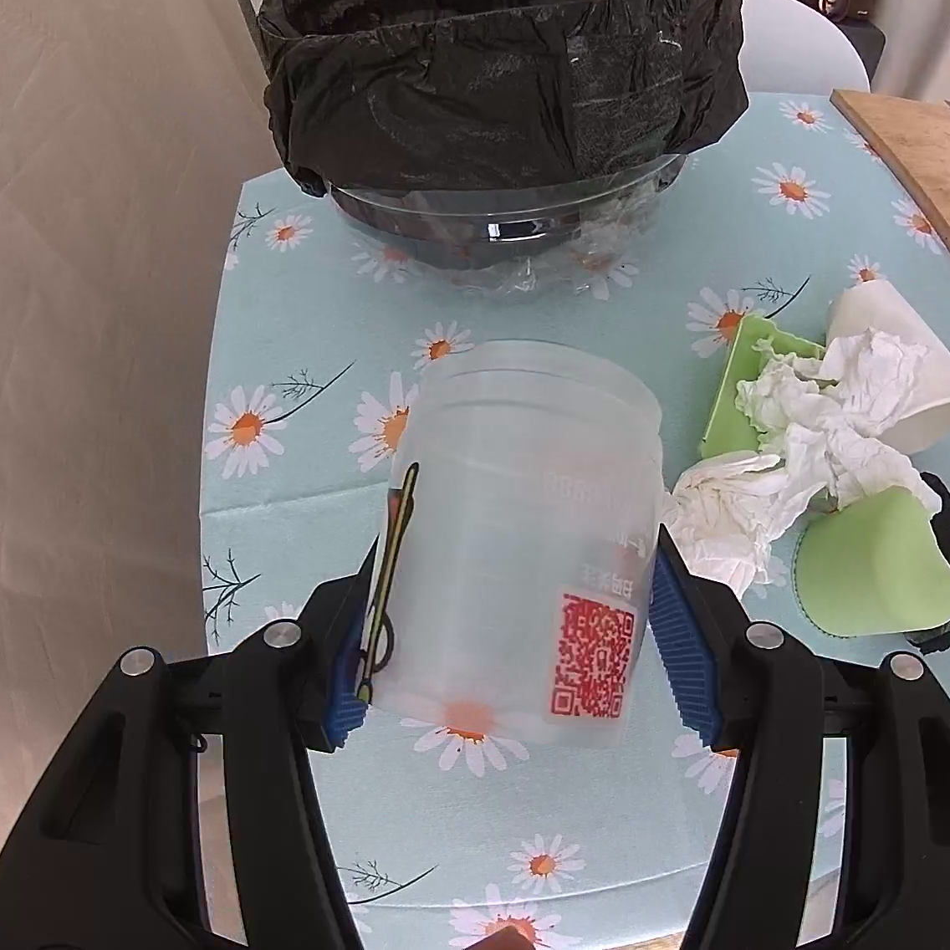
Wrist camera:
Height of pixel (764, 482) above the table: 37 mm
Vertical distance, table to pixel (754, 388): 30 mm
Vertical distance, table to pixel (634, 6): 186 mm
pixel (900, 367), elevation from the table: 76 mm
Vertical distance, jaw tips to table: 122 mm
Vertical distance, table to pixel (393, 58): 176 mm
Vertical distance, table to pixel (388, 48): 180 mm
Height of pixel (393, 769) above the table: 0 mm
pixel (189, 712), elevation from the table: 186 mm
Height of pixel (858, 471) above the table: 56 mm
